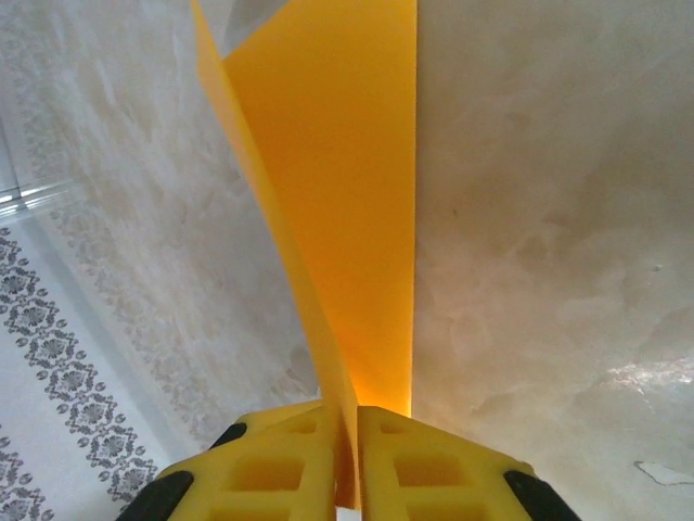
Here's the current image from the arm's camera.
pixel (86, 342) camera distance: 26.8 in
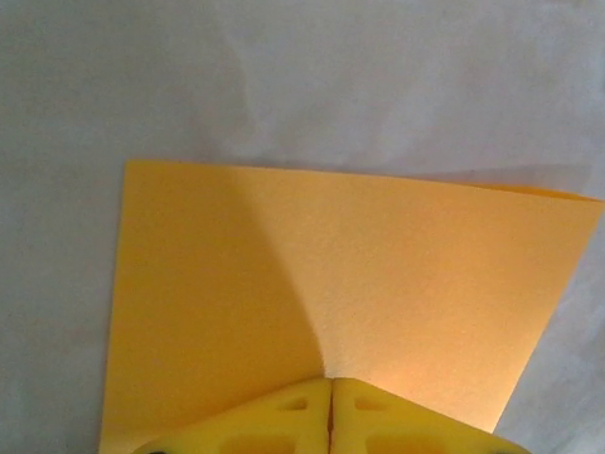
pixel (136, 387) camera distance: 2.8 in
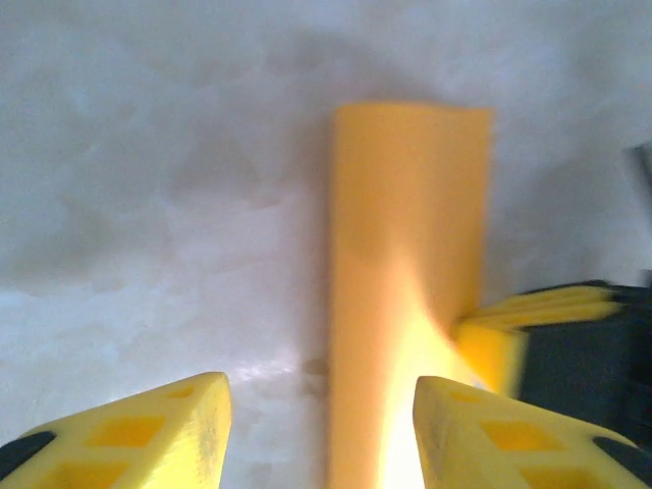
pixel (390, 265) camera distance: 6.5 in
